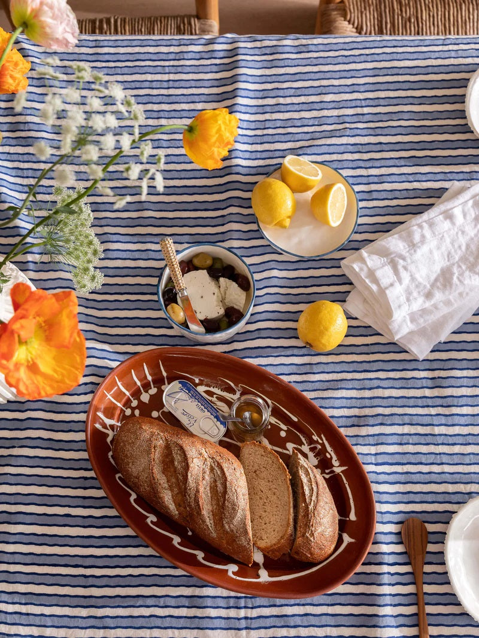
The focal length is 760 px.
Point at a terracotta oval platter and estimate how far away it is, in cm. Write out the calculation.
Position in the image: (282, 439)
Edge pixels: (108, 375), (361, 561)
Size in the image = sqrt((361 - 108)^2 + (561 - 375)^2) = 314 px
Real size ≈ 40.6 cm
Depth = focal length * real size / size in the image = 760 * 40.6 / 314 = 98.3 cm
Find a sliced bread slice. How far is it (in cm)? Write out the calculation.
Position in the image: (267, 498)
Edge pixels: (258, 443), (278, 557)
Size in the image = sqrt((278 - 258)^2 + (557 - 443)^2) = 116 px
Real size ≈ 14.5 cm
Depth = focal length * real size / size in the image = 760 * 14.5 / 116 = 95.0 cm
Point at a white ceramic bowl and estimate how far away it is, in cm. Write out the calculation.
Position in the image: (227, 259)
Edge pixels: (210, 342), (212, 244)
Size in the image = sqrt((212 - 210)^2 + (342 - 244)^2) = 98 px
Real size ≈ 13.0 cm
Depth = focal length * real size / size in the image = 760 * 13.0 / 98 = 100.8 cm
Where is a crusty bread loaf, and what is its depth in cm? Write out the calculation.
Position in the image: (187, 482)
Edge pixels: (122, 424), (252, 546)
Size in the image = sqrt((252 - 122)^2 + (546 - 424)^2) = 178 px
Real size ≈ 22.0 cm
Depth = focal length * real size / size in the image = 760 * 22.0 / 178 = 93.9 cm
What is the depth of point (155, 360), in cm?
100.8
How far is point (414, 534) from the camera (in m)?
0.971
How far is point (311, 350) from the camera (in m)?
1.033
